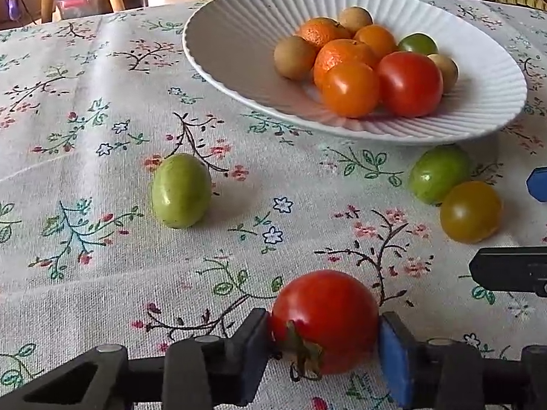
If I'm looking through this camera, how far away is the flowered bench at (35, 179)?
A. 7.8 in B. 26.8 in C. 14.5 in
A
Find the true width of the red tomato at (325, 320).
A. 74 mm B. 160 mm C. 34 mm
C
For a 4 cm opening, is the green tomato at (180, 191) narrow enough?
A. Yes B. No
A
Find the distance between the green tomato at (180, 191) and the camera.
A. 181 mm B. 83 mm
A
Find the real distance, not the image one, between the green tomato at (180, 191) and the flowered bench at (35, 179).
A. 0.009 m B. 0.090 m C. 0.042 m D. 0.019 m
B
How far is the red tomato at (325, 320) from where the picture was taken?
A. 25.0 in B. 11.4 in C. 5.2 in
C
